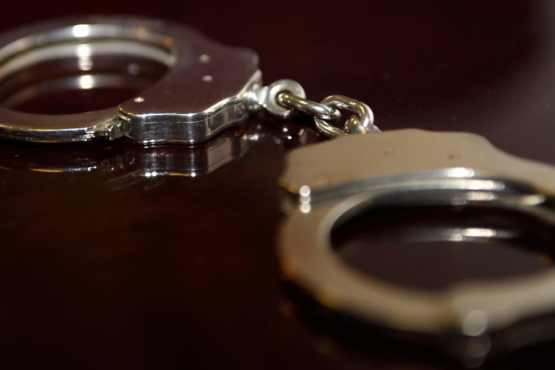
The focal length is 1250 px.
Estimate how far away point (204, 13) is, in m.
0.467
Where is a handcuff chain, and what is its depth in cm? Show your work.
Pixel: (319, 112)
Edge pixels: (254, 92), (379, 129)
Span in pixels = √((379 - 254)² + (129 - 92)²) = 130 px
Actual span ≈ 3.7 cm
Distance = focal length · actual span / span in pixels = 1250 · 3.7 / 130 = 35.6 cm
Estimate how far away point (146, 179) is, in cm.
34.1
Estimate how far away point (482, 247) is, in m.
0.304
